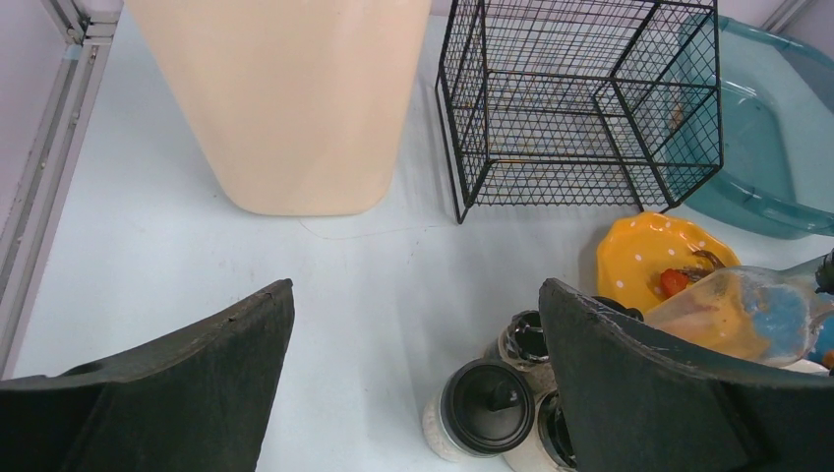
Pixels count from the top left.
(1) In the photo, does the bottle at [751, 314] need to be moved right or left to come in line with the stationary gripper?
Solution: Left.
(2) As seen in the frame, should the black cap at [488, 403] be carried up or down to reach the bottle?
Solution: Up.
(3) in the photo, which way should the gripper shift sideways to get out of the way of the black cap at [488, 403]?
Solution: Left.
